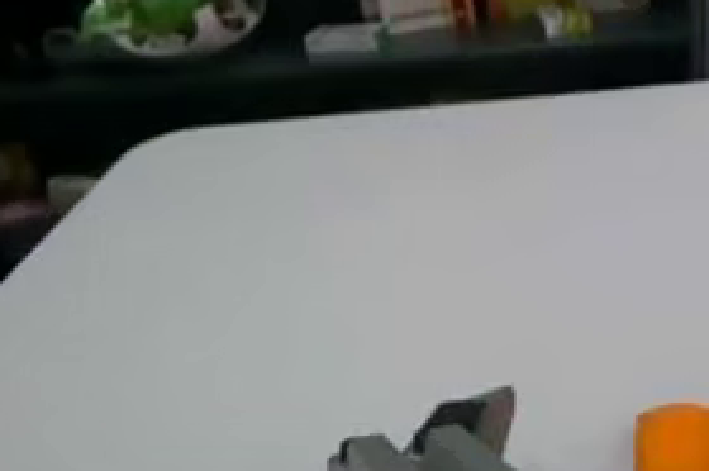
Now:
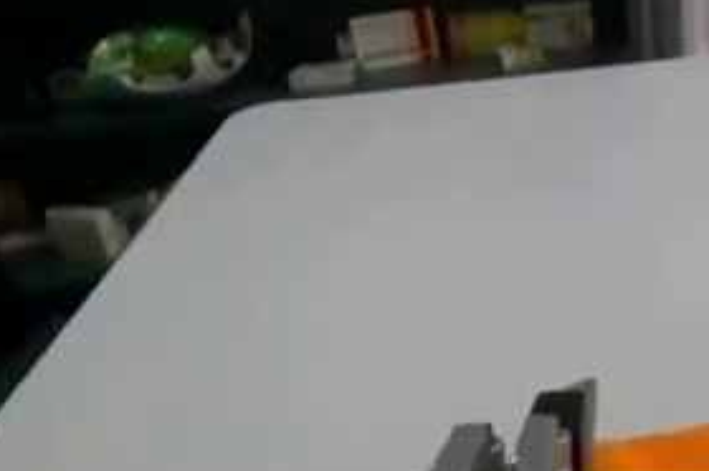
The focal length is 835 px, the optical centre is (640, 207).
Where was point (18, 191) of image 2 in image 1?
[25, 154]
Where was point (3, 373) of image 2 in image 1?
hidden
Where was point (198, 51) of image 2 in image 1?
[202, 11]
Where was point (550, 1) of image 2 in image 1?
out of view
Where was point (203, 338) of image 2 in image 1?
out of view
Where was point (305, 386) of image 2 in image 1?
out of view
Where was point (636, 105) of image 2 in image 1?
out of view
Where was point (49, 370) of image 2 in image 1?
out of view
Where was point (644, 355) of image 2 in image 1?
out of view
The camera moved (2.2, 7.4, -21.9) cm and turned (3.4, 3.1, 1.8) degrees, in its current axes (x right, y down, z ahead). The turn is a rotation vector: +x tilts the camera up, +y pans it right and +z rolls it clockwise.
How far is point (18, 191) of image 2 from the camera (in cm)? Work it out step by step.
In image 1: (25, 154)
Lens distortion: too large to triangulate
Depth by eye ~ 193.2 cm
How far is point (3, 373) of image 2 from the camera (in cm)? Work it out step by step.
In image 1: hidden, so can't triangulate
Depth by eye ~ 173.7 cm
